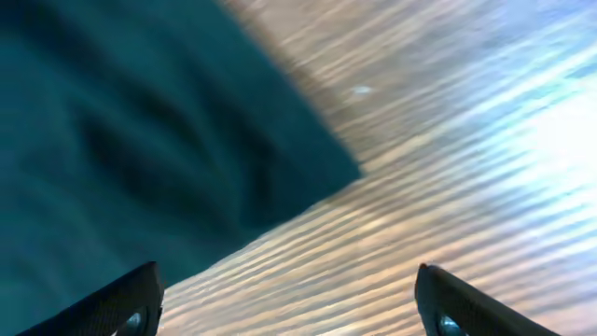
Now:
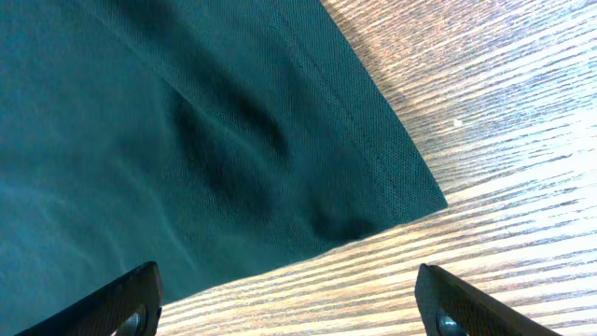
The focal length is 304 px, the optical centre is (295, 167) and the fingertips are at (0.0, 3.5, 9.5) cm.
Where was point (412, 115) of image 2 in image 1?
[319, 87]
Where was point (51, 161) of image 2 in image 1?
out of view
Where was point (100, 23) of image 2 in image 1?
out of view
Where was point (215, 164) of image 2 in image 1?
[129, 165]
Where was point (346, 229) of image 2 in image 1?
[276, 213]
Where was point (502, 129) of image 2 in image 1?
[406, 90]
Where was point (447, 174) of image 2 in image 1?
[362, 142]
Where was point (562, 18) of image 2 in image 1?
out of view
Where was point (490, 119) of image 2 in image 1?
[393, 81]
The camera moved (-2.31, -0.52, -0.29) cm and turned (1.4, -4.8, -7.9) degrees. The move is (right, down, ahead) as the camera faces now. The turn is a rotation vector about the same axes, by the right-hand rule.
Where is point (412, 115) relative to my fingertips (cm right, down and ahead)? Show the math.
Same point in image 1: (319, 87)
Lens distortion: small
Without the rotation = (319, 87) rotated by (-1.4, 4.8, 7.9) degrees = (355, 100)
Shift in x = 355 - 412 = -57 px
Pixels from centre = 355 - 295 = 60 px
Depth = (focal length × move right - pixels from centre × move ahead) / shift = (304 × (-2.31) - 60 × (-0.29)) / (-57) = (-702.24 - (-17.4)) / (-57) = -684.84 / (-57) = 12.0 cm
Right of the camera = (x - centre x) × depth / focal length = (412 - 295) × 12.0 / 304 = 4.6 cm
Down from the camera = (y - centre y) × depth / focal length = (115 - 167) × 12.0 / 304 = -2.1 cm
From the fingertips = (right, down, depth) - fingertips = (4.6, -2.1, 12.0) - (0.0, 3.5, 9.5) = (4.6, -5.6, 2.5) cm
Between the fingers? no
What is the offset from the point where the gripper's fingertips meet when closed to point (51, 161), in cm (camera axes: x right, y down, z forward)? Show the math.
Same point in image 1: out of view, so can't triangulate
Depth ≈ 18.0 cm
Right of the camera ≈ -14.7 cm
Down from the camera ≈ -0.4 cm
From the fingertips = (right, down, depth) - fingertips = (-14.7, -0.4, 18.0) - (0.0, 3.5, 9.5) = (-14.7, -3.9, 8.5) cm
Between the fingers? no
